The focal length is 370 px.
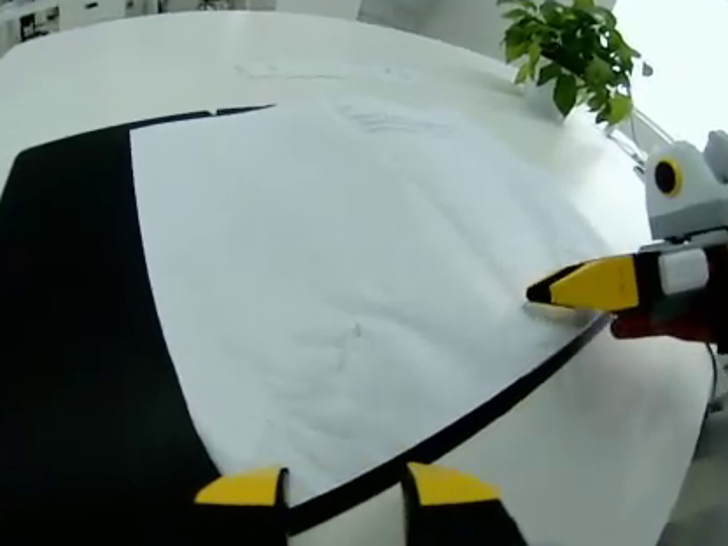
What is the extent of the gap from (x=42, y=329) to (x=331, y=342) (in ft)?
0.466

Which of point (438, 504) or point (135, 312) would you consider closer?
point (438, 504)

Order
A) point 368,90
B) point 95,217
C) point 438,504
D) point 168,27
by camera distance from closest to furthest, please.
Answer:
point 438,504
point 95,217
point 368,90
point 168,27

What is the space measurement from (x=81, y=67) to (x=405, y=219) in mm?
502

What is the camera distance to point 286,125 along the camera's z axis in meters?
0.292

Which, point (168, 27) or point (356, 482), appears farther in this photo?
point (168, 27)

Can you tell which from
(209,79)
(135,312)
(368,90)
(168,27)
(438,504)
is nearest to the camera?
(438,504)

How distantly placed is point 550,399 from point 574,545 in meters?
0.085

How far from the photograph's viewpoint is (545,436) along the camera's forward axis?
0.539 ft

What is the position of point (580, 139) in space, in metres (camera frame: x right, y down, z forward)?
(0.504, -0.319, 0.714)

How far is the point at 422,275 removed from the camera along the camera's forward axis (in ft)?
0.675

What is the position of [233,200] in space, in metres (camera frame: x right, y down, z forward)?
(-0.079, -0.045, 0.213)

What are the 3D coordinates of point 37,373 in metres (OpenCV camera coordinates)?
(-0.143, 0.041, 0.110)

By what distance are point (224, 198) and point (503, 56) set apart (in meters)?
2.828

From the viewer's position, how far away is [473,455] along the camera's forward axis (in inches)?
5.83

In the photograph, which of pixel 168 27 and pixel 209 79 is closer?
pixel 209 79

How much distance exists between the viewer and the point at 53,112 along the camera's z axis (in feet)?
0.818

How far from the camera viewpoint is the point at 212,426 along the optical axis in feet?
0.405

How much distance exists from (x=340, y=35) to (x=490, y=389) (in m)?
0.795

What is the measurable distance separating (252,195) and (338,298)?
9.2 cm

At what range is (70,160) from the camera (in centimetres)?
20.7

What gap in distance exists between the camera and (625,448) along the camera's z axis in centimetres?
17.1

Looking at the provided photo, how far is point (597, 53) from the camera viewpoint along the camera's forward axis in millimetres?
615
